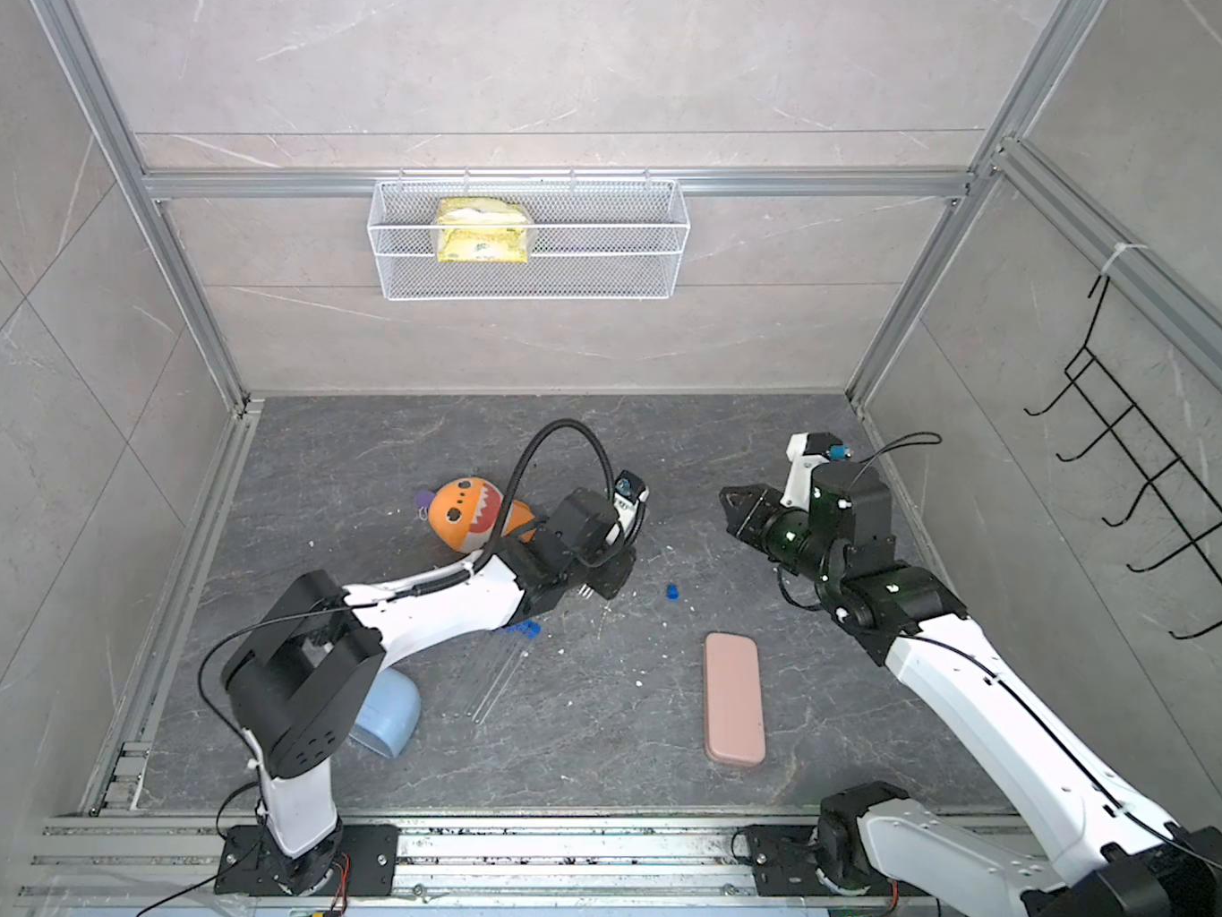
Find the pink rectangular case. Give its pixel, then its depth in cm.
(732, 736), 82.1 cm
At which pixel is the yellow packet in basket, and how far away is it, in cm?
(494, 235), 88.2 cm
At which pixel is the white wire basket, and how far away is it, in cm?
(581, 250), 95.8 cm
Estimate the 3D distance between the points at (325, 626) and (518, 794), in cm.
43.2
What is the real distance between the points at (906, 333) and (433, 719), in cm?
99.9
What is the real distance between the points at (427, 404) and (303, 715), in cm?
81.2
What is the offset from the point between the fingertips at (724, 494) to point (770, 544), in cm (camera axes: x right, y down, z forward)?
1.2, 4.5, -11.2
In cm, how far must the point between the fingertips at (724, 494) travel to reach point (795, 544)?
15.1
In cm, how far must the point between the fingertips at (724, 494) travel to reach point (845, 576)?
22.3
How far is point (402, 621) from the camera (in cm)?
51.4
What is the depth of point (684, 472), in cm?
112.1
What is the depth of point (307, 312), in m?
1.124
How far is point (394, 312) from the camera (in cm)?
113.4
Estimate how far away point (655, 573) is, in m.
0.998
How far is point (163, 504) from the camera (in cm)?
104.1
